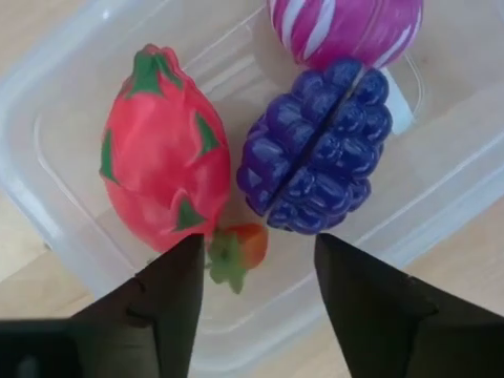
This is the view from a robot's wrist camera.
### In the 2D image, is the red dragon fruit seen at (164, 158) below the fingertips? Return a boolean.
False.

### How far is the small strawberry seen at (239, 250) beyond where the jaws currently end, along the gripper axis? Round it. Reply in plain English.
Looking down the gripper's axis, the fingertips are behind the small strawberry seen at (239, 250) by 0.03 meters.

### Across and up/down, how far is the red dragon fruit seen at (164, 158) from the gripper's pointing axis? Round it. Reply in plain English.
To line the gripper up with the red dragon fruit seen at (164, 158) in its own frame, it should move 0.03 meters left and 0.03 meters up.

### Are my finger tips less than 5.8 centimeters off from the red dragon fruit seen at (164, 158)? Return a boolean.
True

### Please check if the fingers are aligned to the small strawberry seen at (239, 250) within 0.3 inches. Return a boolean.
False

